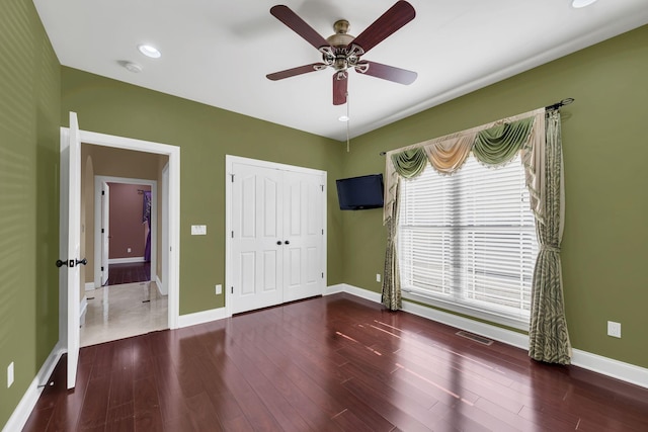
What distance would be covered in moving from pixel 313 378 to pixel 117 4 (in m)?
3.23

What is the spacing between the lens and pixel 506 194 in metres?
2.88

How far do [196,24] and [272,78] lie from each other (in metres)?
0.70

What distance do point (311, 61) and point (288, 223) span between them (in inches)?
96.1

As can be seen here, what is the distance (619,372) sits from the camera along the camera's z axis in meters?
2.19

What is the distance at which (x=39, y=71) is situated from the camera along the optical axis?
2.09m

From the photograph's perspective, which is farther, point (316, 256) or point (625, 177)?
point (316, 256)

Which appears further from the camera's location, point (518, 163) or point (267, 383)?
point (518, 163)

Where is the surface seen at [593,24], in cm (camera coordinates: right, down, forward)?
(217, -154, 214)

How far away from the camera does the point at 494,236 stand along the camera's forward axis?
2979 millimetres

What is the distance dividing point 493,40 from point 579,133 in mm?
1151

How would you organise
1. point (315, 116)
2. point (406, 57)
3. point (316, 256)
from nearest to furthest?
point (406, 57) < point (315, 116) < point (316, 256)

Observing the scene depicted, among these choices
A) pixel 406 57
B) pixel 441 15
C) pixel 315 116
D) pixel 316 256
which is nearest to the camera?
pixel 441 15

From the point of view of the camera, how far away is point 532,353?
252 centimetres

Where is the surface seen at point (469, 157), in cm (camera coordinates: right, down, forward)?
(174, -70, 318)

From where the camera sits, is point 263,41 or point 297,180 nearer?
point 263,41

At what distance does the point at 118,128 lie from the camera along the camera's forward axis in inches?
116

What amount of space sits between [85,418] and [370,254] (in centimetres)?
367

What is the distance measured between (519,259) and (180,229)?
388 centimetres

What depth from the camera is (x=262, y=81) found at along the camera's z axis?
9.74 feet

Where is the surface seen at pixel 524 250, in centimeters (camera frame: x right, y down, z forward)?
(207, 36, 274)

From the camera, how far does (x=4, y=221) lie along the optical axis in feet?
5.10

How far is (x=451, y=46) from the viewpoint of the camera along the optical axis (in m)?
2.38
